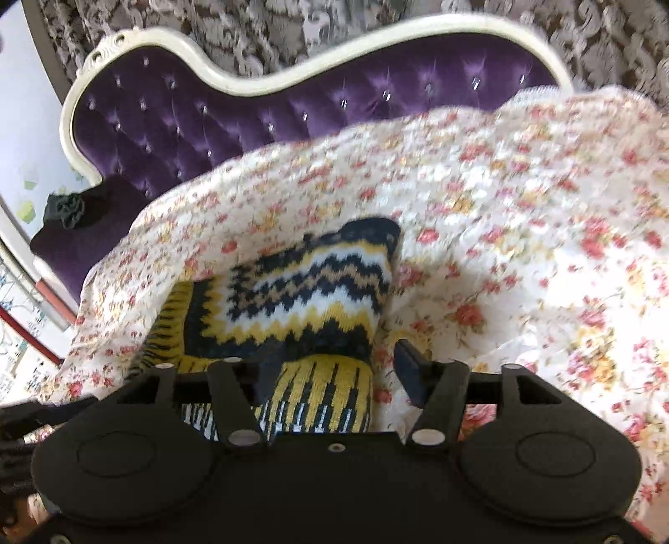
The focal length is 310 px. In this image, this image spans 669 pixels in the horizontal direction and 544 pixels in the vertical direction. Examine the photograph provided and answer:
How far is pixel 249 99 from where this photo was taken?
2.119 feet

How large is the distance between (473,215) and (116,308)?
557mm

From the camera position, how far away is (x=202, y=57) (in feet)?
1.950

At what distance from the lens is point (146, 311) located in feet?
1.259

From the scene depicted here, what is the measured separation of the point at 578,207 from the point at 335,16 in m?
0.563

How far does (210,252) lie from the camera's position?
0.406 meters

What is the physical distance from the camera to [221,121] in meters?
0.671

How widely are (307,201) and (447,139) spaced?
23.5 cm

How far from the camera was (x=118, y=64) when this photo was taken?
1.787 feet

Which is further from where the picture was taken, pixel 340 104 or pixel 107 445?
pixel 340 104

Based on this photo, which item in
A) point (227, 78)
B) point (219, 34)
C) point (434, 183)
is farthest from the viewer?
point (227, 78)

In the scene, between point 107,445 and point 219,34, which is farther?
point 219,34

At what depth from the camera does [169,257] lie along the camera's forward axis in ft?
1.489

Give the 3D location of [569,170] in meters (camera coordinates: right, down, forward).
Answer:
(0.278, -0.126, 0.285)

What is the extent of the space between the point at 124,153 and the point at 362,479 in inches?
36.29

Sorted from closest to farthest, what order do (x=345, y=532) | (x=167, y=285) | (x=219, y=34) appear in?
(x=345, y=532) < (x=167, y=285) < (x=219, y=34)

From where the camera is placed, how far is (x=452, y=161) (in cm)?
37.2

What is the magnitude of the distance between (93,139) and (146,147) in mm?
177

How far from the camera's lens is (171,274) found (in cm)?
41.3

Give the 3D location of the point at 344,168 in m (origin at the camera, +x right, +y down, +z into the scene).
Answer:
(0.009, -0.160, 0.453)

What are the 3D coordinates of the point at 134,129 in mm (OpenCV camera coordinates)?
(-547, -391, 637)

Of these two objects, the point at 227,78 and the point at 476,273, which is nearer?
the point at 476,273

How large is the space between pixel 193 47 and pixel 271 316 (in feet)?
2.539
